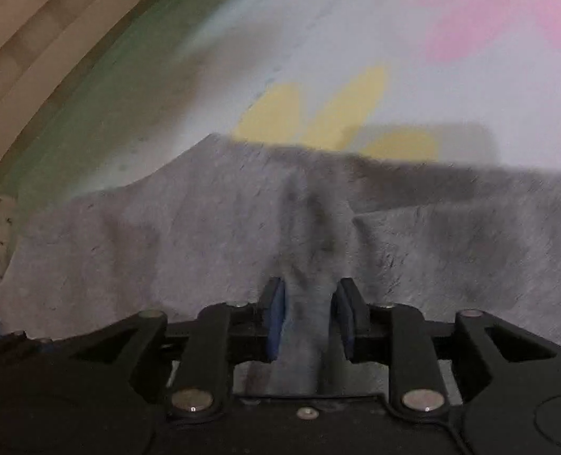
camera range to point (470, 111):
0.251 meters
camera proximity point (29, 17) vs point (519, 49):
point (519, 49)
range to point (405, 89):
0.294 meters
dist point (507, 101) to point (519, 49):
0.061 meters
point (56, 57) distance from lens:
0.662 meters
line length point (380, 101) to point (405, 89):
0.024 meters
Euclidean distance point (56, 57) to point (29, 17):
0.115 meters
